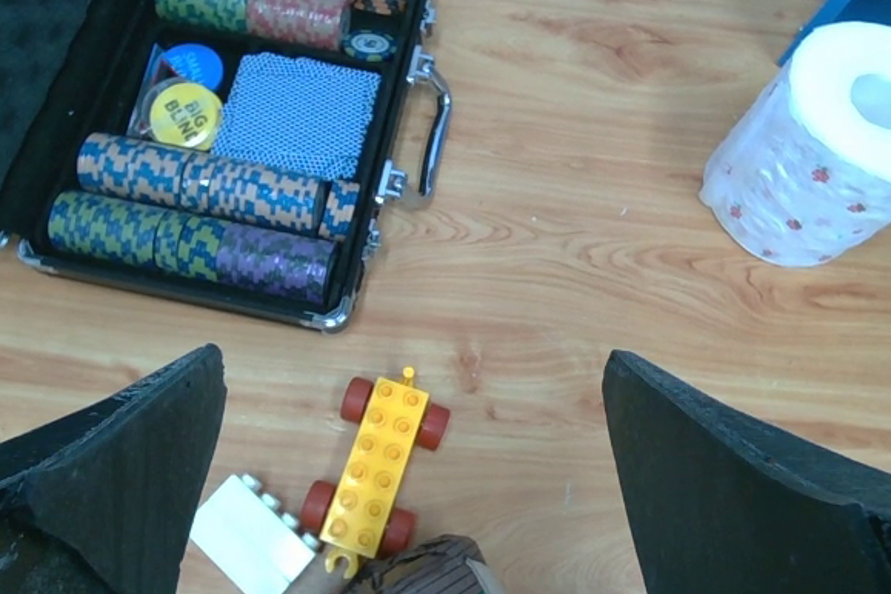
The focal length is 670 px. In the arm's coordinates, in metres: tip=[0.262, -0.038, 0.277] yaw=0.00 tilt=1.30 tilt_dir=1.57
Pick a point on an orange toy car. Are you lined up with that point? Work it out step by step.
Orange toy car: at (379, 465)
Where the gripper would land if it went straight down: (404, 492)
Offset right in the image ≈ -0.014 m
Offset up in the image ≈ 0.011 m
Image right, in the arm's axes = (cos(yaw), sin(yaw)) = (cos(0.00), sin(0.00)) = (1.000, 0.000)
Image up, in the arm's axes = (-sin(yaw), cos(yaw)) = (0.000, 1.000)
Move = offset right · image right + offset up · image up = -0.014 · (1.000, 0.000) + 0.011 · (0.000, 1.000) = (-0.014, 0.011) m
Target = tip + move = (0.262, -0.038) + (-0.014, 0.011) = (0.248, -0.027) m
Length of the move = √((-0.014)² + 0.011²) = 0.018 m
Lined up (within 0.02 m)? 0.018 < 0.02, so yes
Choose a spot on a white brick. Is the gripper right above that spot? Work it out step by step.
White brick: at (248, 542)
Where the gripper would land if it went straight down: (404, 492)
Offset right in the image ≈ -0.082 m
Offset up in the image ≈ -0.031 m
Image right, in the arm's axes = (cos(yaw), sin(yaw)) = (cos(0.00), sin(0.00)) = (1.000, 0.000)
Image up, in the arm's axes = (-sin(yaw), cos(yaw)) = (0.000, 1.000)
Move = offset right · image right + offset up · image up = -0.082 · (1.000, 0.000) + (-0.031) · (0.000, 1.000) = (-0.082, -0.031) m
Target = tip + move = (0.262, -0.038) + (-0.082, -0.031) = (0.180, -0.069) m
Length of the move = √((-0.082)² + (-0.031)²) = 0.088 m
Lined up (within 0.02 m)? 0.088 ≥ 0.02, so no
